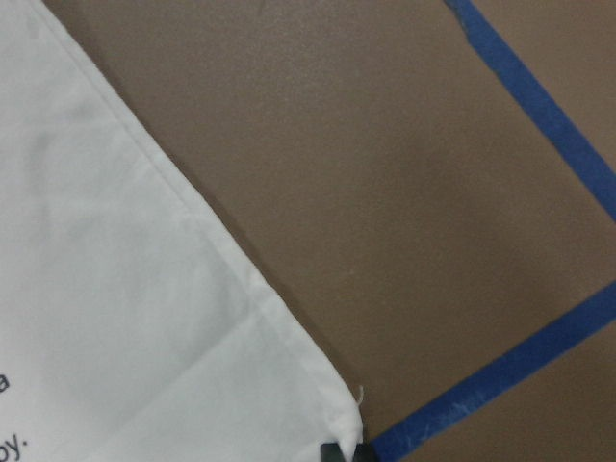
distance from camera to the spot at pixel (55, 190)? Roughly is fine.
Its depth is about 18 cm.
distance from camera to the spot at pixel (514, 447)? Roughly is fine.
Its depth is about 15 cm.
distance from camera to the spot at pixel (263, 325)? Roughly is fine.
Its depth is about 16 cm.
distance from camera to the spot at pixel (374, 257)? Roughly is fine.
Its depth is about 16 cm.
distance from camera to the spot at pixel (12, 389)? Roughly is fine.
Its depth is about 17 cm.
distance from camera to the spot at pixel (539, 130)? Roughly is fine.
Its depth is about 16 cm.
